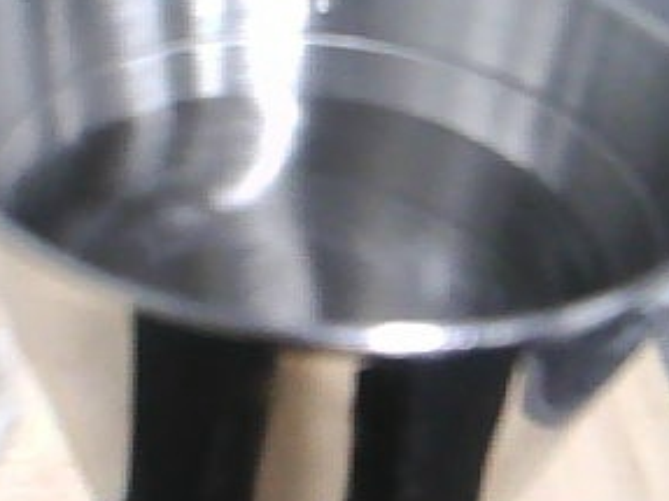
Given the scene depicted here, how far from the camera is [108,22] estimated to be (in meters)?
0.09

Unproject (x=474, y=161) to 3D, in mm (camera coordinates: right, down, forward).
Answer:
(13, -8, 104)

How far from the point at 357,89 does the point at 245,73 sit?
11mm

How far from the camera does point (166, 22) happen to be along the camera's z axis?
0.10 metres

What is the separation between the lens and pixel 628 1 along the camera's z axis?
790 millimetres

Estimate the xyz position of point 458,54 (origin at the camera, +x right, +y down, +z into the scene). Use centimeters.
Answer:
(1.1, -1.8, 10.3)

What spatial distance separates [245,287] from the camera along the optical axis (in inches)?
4.06

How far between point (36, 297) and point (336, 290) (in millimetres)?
50

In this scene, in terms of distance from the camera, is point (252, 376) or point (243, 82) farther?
point (243, 82)

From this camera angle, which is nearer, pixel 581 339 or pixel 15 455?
pixel 581 339

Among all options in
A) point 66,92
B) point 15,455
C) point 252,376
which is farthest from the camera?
point 15,455

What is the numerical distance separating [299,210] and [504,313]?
21 millimetres

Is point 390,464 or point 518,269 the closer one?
point 390,464

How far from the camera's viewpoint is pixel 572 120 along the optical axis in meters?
0.10

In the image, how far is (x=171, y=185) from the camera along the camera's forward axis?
9.9cm

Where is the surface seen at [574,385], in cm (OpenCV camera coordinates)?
(1.3, 0.7, 6.2)

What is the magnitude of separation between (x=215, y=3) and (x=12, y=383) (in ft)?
0.60

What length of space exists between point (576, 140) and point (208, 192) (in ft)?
0.10

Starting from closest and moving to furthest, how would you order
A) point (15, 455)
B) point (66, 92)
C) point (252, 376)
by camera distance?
point (252, 376) < point (66, 92) < point (15, 455)

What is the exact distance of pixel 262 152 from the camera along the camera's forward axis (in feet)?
0.34

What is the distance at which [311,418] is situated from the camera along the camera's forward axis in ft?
0.18

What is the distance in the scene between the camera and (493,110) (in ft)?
0.34
